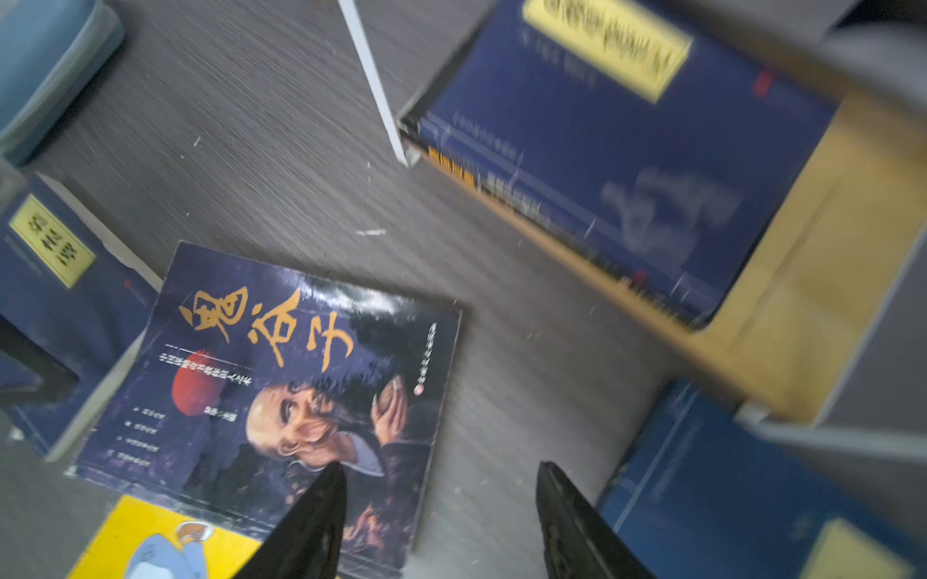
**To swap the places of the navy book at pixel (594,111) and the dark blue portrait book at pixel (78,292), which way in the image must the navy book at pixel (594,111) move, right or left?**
left

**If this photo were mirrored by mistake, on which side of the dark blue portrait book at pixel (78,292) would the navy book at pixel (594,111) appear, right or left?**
left

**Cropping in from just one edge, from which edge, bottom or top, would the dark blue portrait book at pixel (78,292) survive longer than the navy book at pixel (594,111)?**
top

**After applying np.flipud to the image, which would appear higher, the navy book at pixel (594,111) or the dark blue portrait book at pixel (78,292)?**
the dark blue portrait book

